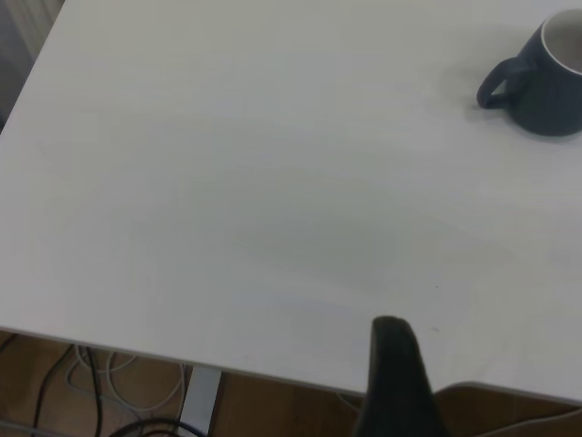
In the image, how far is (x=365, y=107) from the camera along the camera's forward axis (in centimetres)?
57.3

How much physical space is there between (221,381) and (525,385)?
52.07 inches

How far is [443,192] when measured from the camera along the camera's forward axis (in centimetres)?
53.2

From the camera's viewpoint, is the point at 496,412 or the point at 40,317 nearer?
the point at 40,317

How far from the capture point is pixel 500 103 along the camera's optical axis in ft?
1.82

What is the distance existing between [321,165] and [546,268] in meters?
0.22

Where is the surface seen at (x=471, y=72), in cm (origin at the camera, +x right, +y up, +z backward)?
(18.4, 14.8, -59.1)

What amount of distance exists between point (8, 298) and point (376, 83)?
0.39 metres

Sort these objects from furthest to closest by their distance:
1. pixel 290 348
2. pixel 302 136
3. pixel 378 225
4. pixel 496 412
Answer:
pixel 496 412 → pixel 302 136 → pixel 378 225 → pixel 290 348

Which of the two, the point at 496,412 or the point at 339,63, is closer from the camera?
the point at 339,63

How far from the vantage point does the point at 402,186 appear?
53.5 cm

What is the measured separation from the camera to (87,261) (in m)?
0.50

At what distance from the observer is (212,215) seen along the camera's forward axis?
1.709 ft

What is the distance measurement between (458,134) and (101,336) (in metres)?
0.37

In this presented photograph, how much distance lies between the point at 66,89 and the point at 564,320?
50.7 cm

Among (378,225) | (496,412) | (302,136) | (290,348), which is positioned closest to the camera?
(290,348)

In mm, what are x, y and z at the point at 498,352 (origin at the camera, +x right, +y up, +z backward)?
(168, -109, -468)

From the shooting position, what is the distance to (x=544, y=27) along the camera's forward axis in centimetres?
51.2

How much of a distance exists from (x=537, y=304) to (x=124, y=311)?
34.5 cm

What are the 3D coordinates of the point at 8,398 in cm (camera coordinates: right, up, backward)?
(-89.4, -57.2, -184.5)

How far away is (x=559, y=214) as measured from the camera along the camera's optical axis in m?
0.52

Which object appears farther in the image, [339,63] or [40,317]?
[339,63]

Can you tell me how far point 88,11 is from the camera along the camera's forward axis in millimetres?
624
